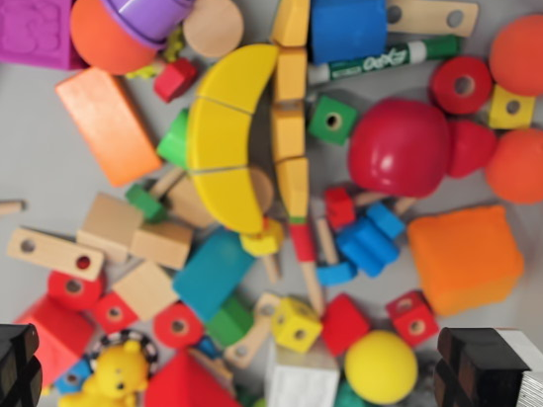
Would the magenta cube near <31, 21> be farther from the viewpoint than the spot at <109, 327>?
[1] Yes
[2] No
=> [2] No
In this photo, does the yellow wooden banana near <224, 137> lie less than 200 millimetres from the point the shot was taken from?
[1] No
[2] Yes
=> [1] No
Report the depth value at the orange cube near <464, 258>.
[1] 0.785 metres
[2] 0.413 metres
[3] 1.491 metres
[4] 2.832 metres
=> [2] 0.413 metres
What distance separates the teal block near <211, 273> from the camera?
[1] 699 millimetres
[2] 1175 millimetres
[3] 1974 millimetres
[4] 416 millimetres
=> [4] 416 millimetres
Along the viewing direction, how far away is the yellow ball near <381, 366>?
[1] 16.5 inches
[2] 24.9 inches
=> [1] 16.5 inches
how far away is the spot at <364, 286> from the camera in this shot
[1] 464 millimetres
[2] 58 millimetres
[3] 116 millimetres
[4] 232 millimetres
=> [1] 464 millimetres
